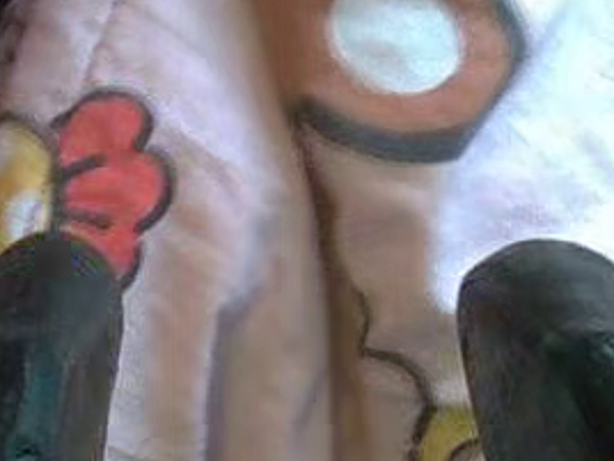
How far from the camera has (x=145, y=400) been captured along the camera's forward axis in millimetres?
252

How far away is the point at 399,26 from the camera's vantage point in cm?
28.6

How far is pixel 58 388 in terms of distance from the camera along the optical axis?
69 mm

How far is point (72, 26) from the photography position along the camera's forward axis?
26.5 centimetres

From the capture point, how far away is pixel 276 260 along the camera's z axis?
0.270m

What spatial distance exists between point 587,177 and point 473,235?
0.197ft

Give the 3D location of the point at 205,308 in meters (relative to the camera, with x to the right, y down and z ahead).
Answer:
(-0.029, 0.022, 0.259)

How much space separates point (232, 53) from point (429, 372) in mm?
112

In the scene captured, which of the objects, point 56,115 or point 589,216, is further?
point 589,216

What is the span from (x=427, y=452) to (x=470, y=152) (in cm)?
9.2

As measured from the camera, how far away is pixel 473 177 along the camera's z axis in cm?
28.4

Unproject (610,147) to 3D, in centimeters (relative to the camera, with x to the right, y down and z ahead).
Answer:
(10.5, -2.9, 33.2)

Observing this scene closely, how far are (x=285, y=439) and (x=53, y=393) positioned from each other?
215 millimetres

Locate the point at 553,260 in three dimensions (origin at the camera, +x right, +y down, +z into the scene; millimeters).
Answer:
(25, 3, 97)

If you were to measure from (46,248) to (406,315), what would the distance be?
0.186m

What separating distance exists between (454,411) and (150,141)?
0.122m

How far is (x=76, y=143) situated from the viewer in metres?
0.252

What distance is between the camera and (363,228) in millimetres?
274

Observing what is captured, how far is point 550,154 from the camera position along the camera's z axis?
30.9 centimetres

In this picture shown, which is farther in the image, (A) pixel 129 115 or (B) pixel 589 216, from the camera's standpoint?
(B) pixel 589 216
